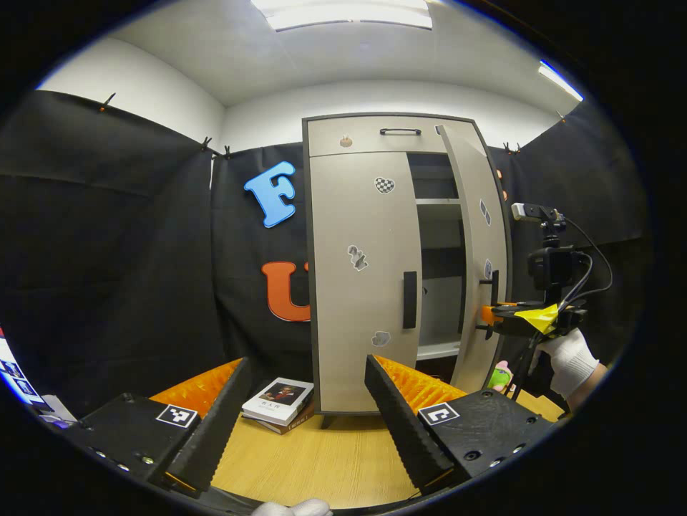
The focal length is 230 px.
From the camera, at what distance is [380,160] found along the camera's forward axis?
0.524 metres

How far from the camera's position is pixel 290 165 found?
1.023 m

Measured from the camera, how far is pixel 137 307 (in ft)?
1.861

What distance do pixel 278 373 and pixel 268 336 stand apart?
0.805 feet

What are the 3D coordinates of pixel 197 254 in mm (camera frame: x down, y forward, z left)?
(-20, 891, 658)

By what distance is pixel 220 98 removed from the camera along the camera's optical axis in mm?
1206

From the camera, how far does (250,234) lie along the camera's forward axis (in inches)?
39.89

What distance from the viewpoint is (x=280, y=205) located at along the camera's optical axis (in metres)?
1.021

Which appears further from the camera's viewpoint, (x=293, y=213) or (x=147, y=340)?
(x=293, y=213)

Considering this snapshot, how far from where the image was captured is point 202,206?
92.7cm

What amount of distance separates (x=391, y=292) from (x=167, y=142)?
45.90 inches

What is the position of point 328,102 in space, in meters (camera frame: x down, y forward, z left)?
(-1.272, 1.301, 0.053)

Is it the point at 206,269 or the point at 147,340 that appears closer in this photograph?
the point at 147,340

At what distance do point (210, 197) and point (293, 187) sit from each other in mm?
441

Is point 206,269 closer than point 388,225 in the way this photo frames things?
No

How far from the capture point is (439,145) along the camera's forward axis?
1.708 feet

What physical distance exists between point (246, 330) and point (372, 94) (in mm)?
1918

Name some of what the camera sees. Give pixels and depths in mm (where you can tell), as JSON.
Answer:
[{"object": "shoe cabinet", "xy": [356, 137], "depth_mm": 526}, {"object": "wooden table", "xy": [314, 466]}, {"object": "book", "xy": [278, 400]}]
